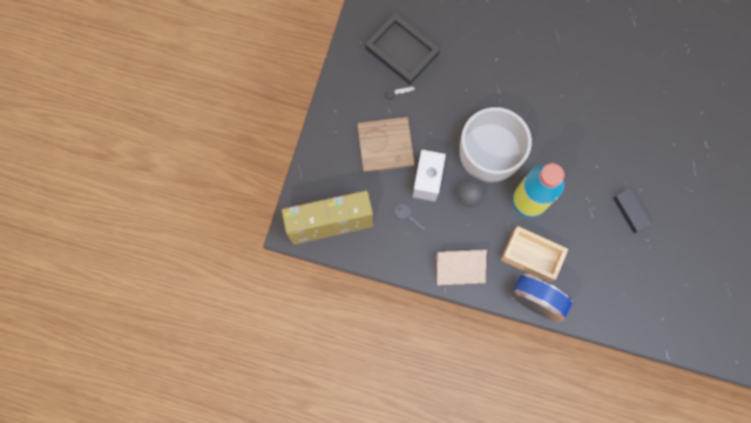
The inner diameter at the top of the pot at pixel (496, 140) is 0.10 m.
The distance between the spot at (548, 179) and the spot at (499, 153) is 0.17 m.
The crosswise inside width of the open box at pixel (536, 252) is 0.04 m.
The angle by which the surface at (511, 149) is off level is 0°.
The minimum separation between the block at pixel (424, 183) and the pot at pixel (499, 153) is 0.03 m.
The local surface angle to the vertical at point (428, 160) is 90°.
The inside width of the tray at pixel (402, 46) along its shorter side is 0.06 m.
